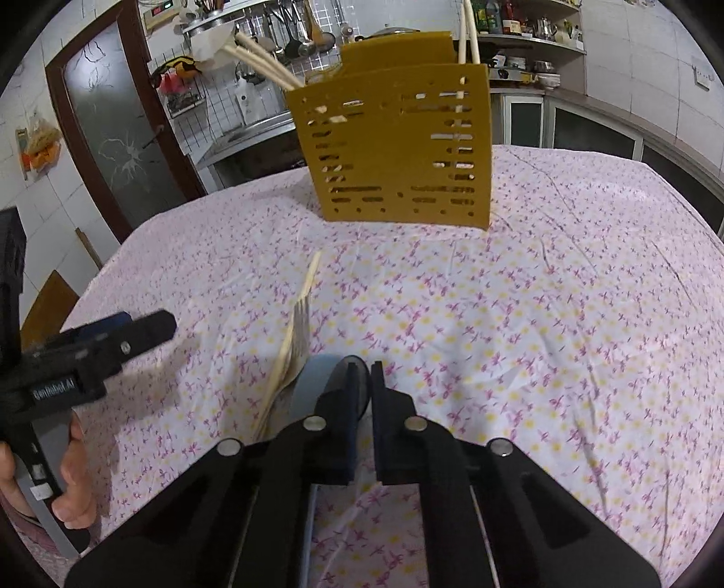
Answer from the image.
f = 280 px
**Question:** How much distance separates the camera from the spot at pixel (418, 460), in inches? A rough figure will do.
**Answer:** 3

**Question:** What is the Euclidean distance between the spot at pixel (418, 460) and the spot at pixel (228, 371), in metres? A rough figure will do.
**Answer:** 0.14

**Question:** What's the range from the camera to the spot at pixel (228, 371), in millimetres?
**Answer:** 159

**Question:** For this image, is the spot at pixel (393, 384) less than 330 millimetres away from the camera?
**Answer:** Yes

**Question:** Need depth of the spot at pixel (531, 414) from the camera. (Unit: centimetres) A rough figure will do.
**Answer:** 11

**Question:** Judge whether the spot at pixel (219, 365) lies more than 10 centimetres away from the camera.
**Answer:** Yes

